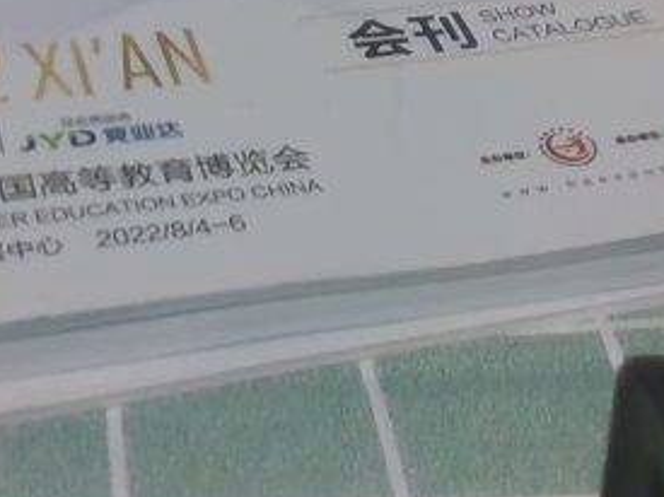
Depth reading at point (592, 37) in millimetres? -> Roughly 337 millimetres.
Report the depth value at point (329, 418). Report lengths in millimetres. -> Roughly 273 millimetres.
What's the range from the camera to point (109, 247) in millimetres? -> Roughly 273 millimetres.
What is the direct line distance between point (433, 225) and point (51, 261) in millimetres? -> Roughly 75 millimetres.
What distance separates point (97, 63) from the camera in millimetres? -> Roughly 310 millimetres.
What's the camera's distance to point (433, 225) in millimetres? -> Roughly 289 millimetres.
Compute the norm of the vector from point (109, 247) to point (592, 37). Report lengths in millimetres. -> Roughly 128 millimetres.
